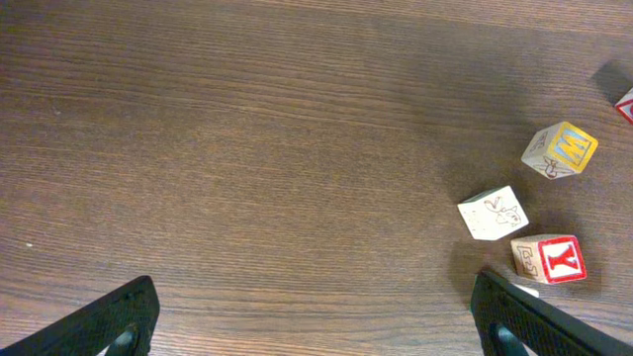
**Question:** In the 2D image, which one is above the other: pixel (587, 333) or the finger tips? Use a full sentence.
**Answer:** The finger tips appear above pixel (587, 333) in the 2D image.

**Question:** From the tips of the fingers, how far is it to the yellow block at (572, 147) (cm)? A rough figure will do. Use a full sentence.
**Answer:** The gap from the gripper tips to the yellow block at (572, 147) is around 25cm.

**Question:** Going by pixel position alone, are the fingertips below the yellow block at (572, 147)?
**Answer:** Yes.

